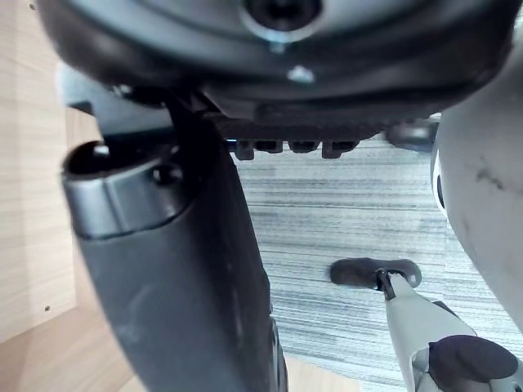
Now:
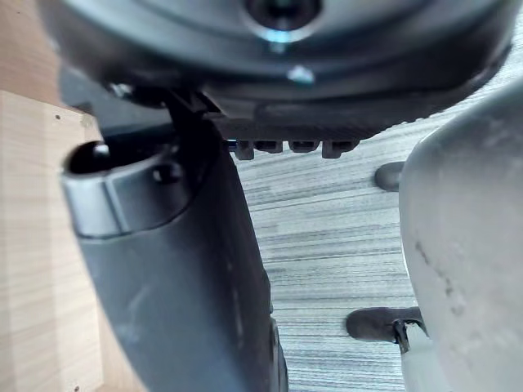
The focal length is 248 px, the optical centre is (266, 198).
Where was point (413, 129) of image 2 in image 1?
hidden
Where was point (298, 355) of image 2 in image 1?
[279, 295]
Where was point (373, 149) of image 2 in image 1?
hidden
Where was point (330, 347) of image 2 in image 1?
[311, 290]
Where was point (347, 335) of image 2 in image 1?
[330, 281]
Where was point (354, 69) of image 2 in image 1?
on the gripper
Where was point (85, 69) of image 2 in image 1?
on the gripper
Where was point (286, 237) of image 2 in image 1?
[283, 181]
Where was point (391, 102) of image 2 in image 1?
on the gripper
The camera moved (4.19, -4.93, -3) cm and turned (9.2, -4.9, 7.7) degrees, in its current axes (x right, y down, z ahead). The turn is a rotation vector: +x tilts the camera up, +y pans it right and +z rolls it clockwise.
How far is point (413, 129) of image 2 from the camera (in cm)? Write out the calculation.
Same point in image 1: hidden, so can't triangulate
Estimated depth ≈ 50.8 cm
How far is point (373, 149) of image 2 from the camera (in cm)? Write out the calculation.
Same point in image 1: hidden, so can't triangulate
Estimated depth ≈ 53.3 cm
